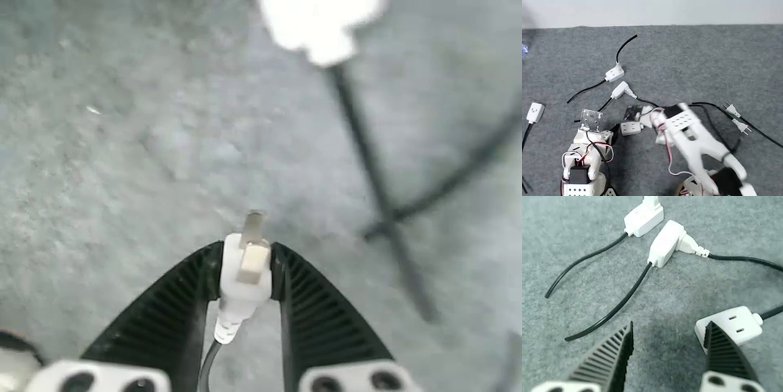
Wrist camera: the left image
Give an estimate of the distance between the two-prong plug at column 245, row 278 and the point at column 28, row 118. Give it in cm. Roughly is fine. Leave out the unit.
9

checking depth order, the point at column 151, row 226 or the point at column 54, row 96 nearer the camera?
point at column 54, row 96

What's the 3D distance the point at column 151, row 226 to the point at column 54, row 96, in cm? Roughly is fine. Leave out the unit.
6

Estimate depth: the two-prong plug at column 245, row 278. Give it in cm. Roughly is fine. Leave out the unit.
11

